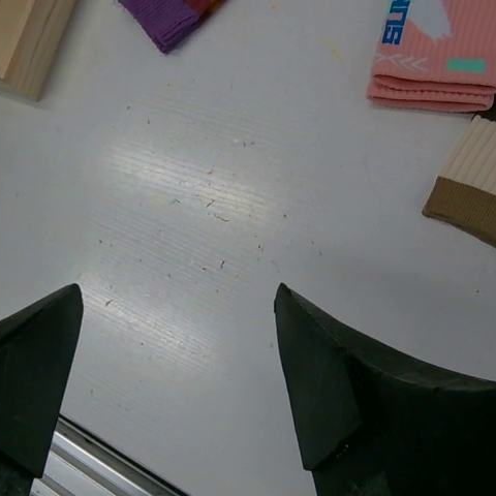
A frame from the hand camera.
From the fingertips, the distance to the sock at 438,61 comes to 0.261 m.
